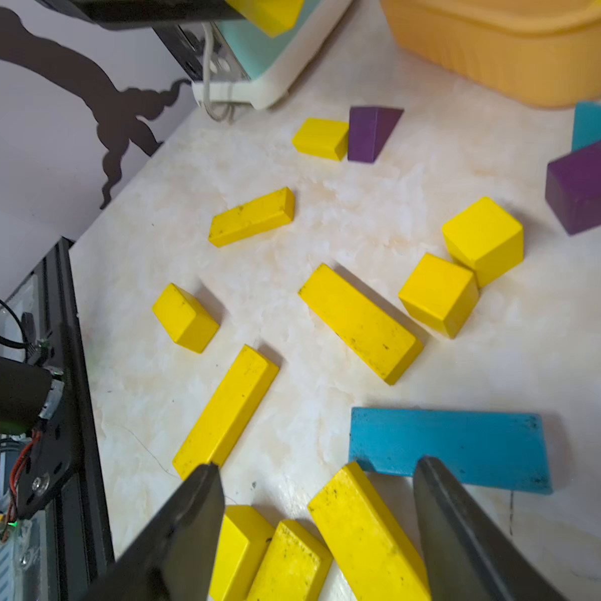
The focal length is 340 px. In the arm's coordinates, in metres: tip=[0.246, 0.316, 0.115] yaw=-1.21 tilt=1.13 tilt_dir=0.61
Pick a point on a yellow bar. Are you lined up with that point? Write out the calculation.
Yellow bar: pixel (368, 536)
Where the gripper would land if lowered straight down: (411, 506)
Offset right in the image ≈ -0.015 m
Offset up in the image ≈ -0.011 m
Image right, in the arm's axes = (cos(yaw), sin(yaw)) = (cos(-1.21), sin(-1.21)) = (0.353, -0.936)
Image up, in the arm's axes = (-sin(yaw), cos(yaw)) = (0.936, 0.353)
Move = offset right * image right + offset up * image up = -0.015 * (0.353, -0.936) + (-0.011) * (0.936, 0.353) = (-0.016, 0.010) m
Goal = tip + move = (0.246, 0.316) + (-0.016, 0.010) = (0.230, 0.326) m
Length of the move = sqrt((-0.016)^2 + 0.010^2) = 0.019 m
Lined up (within 0.02 m)? 0.019 < 0.02, so yes
